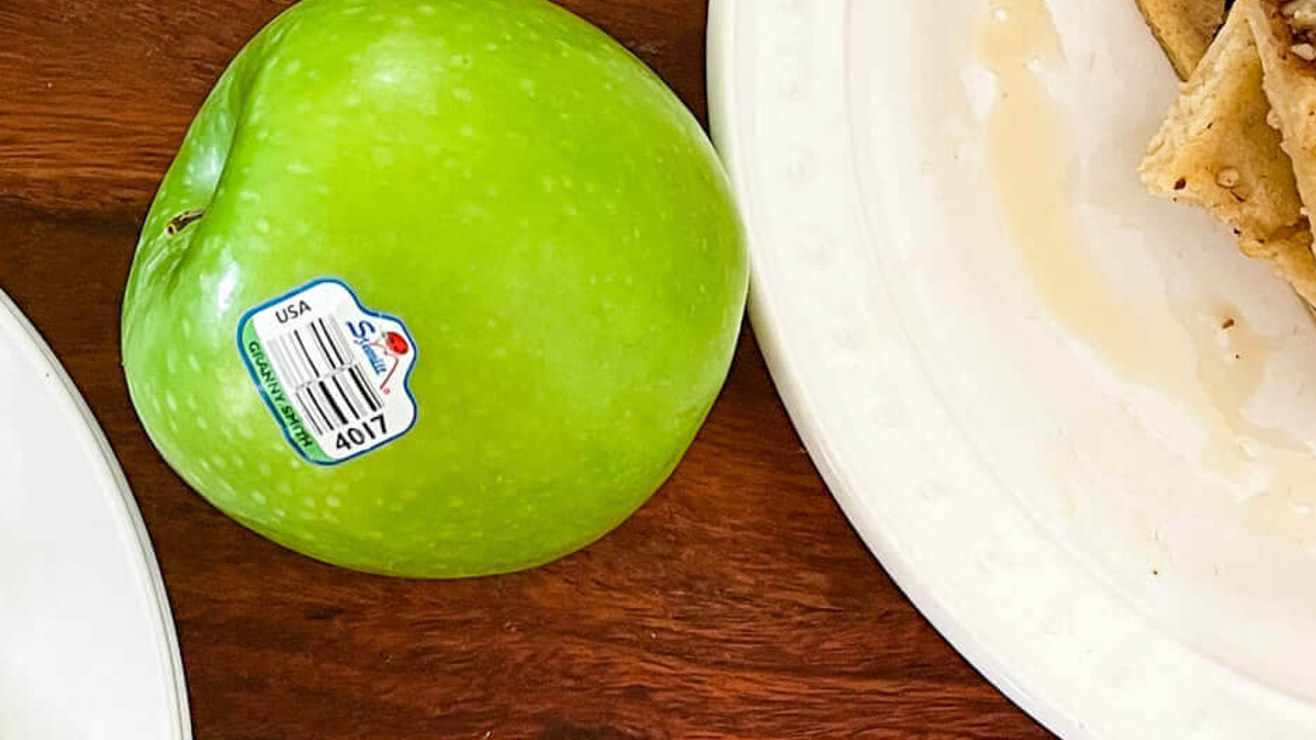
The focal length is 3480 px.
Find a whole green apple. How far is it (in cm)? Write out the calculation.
Pixel: (434, 281)
Opposite edges: (153, 433), (700, 131)
Size in pixels = sqrt((700 - 153)^2 + (433 - 131)^2) = 625 px
Physical size: about 7.7 cm
Depth = focal length * physical size / size in pixels = 3480 * 7.7 / 625 = 42.9 cm
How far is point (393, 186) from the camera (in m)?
0.420
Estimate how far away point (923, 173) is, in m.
0.480
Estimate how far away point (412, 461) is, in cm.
42.6
